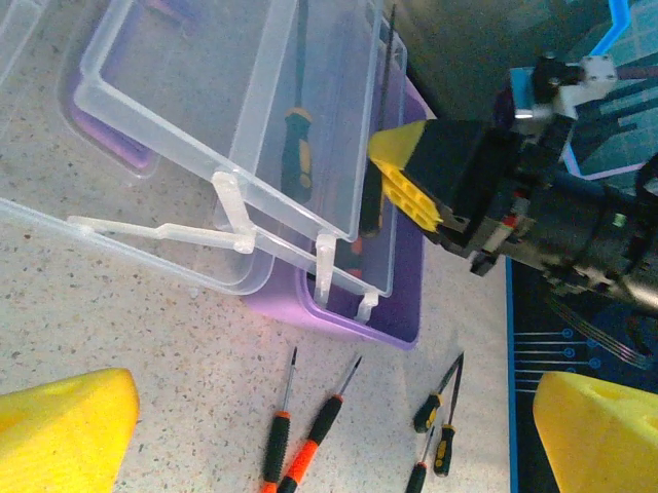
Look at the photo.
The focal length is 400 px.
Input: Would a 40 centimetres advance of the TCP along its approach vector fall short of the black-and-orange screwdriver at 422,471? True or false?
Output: False
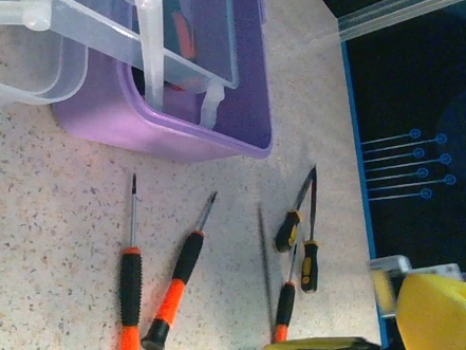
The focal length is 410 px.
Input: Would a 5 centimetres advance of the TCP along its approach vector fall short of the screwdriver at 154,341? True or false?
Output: True
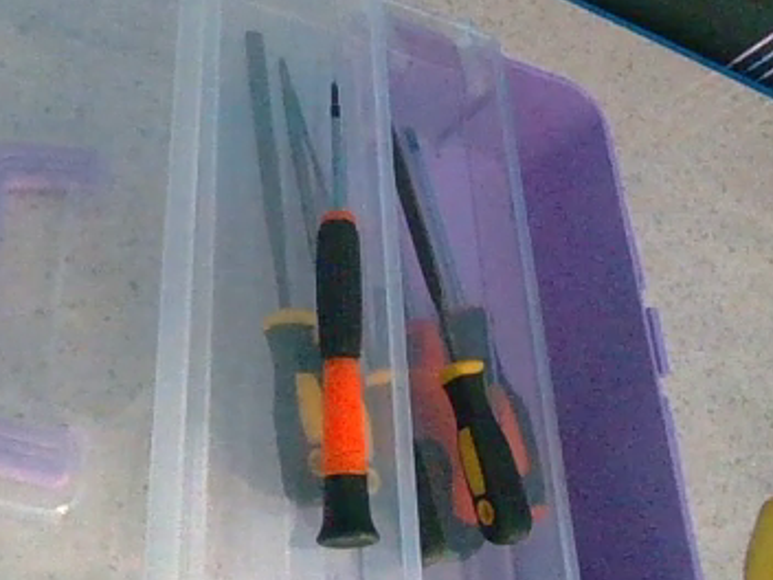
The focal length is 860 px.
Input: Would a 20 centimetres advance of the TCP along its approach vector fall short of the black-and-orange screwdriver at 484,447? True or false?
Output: False
